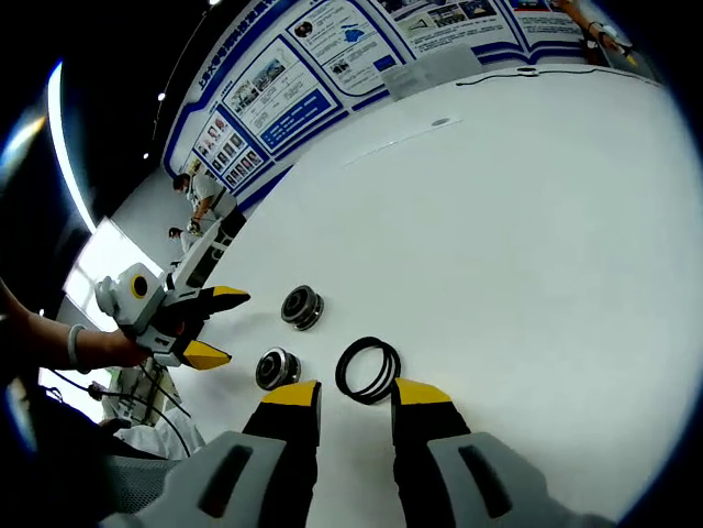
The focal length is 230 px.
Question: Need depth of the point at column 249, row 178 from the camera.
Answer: It's 294.2 cm away.

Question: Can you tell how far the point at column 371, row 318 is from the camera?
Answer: Close to 18.0 cm.

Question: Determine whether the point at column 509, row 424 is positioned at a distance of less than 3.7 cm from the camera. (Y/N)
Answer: N

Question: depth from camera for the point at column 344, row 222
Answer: 30.7 cm or so.

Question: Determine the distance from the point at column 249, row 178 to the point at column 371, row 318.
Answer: Approximately 345.9 cm.

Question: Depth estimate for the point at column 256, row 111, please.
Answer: Around 201.7 cm.

